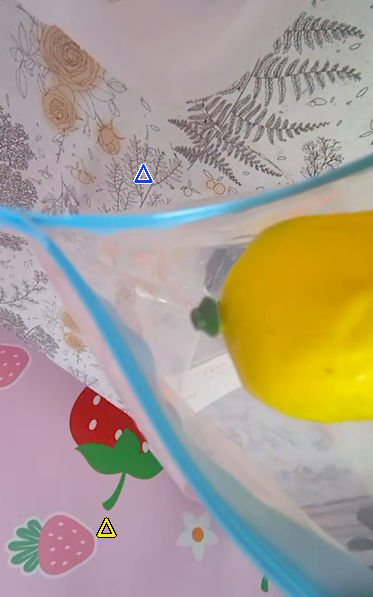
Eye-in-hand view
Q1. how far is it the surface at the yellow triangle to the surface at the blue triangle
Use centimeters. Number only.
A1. 47.6

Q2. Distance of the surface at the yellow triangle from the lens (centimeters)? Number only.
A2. 58.4

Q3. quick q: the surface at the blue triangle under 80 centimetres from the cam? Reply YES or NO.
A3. YES

